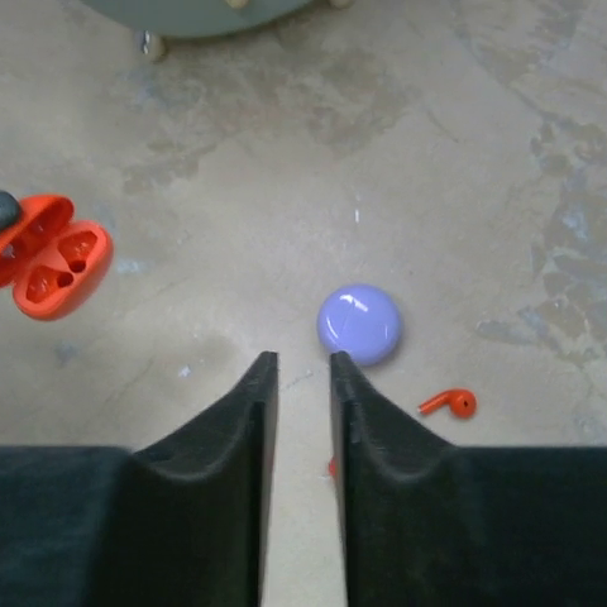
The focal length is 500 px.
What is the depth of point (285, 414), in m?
0.299
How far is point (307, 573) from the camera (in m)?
0.271
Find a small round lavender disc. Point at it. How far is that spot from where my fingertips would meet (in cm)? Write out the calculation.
Where the fingertips would meet: pixel (304, 363), depth ≈ 15.0 cm
Small round lavender disc: pixel (357, 319), depth ≈ 29.1 cm
Ahead = object depth − fingertip depth = 29.1 − 15.0 = 14.1 cm
Right of the fingertips ≈ 3.0 cm
Down from the fingertips ≈ -1.0 cm
Total distance = √(ahead² + right² + down²) = √(14.1² + 3.0² + (-1.0)²) = 14.5 cm
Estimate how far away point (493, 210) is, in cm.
32.3
